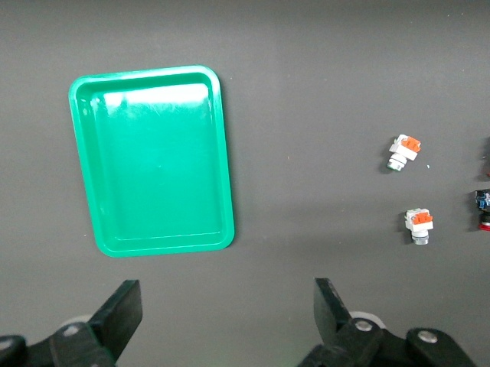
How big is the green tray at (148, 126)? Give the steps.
Physical size ≈ 33.3 cm
Opposite edges: (142, 71), (160, 253)
Size in pixels = √((160 - 142)² + (253 - 71)²) = 183 px
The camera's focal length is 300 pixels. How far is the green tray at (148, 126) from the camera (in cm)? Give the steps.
Depth = focal length × physical size / size in pixels = 300 × 33.3 / 183 = 54.6 cm
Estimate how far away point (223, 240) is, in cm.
55.5
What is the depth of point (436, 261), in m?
0.588
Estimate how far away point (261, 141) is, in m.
0.548
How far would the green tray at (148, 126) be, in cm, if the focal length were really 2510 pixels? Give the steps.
Depth = focal length × physical size / size in pixels = 2510 × 33.3 / 183 = 456.7 cm
